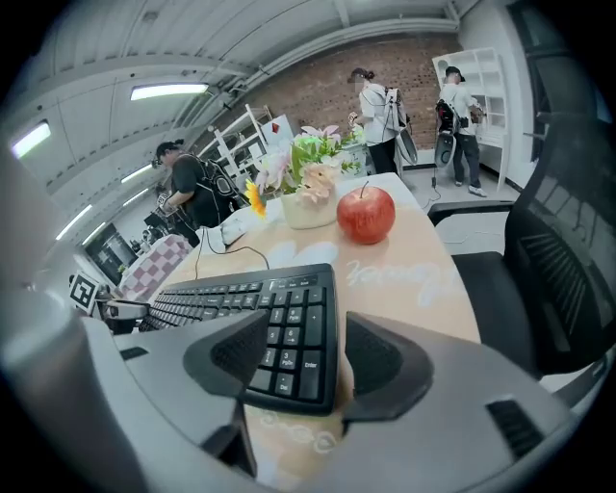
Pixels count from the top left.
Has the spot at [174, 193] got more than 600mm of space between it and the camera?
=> Yes.
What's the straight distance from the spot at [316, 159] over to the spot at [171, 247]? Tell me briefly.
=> The vector from the spot at [316, 159] to the spot at [171, 247] has a length of 1344mm.
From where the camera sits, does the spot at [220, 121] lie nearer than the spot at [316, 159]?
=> No.
